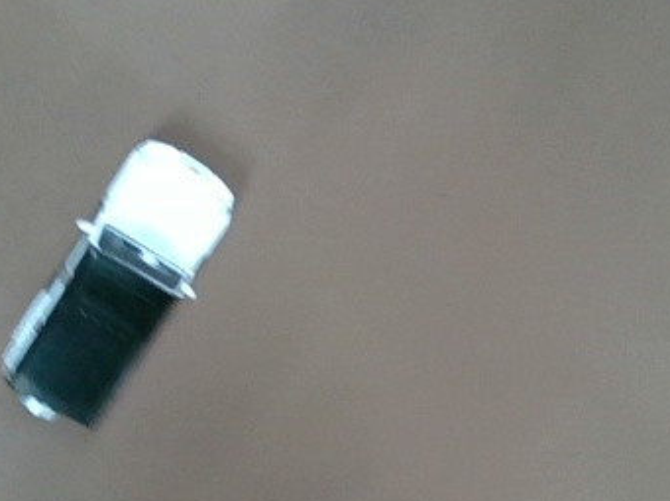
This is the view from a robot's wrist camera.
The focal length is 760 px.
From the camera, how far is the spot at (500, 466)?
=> Around 43.0 centimeters
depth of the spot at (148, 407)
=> Around 37.5 centimeters
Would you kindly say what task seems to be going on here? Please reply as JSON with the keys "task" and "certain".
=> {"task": "possibly approaching or viewing a toy vehicle from above", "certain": false}
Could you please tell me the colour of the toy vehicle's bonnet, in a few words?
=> White
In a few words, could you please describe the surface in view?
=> A plain, brownish-grey flat surface
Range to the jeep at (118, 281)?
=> Around 32.7 centimeters
